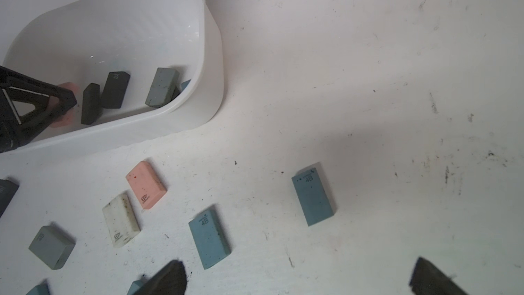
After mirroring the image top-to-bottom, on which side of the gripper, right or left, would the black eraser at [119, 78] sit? left
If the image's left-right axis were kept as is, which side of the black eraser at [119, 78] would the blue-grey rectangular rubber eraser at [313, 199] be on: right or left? right
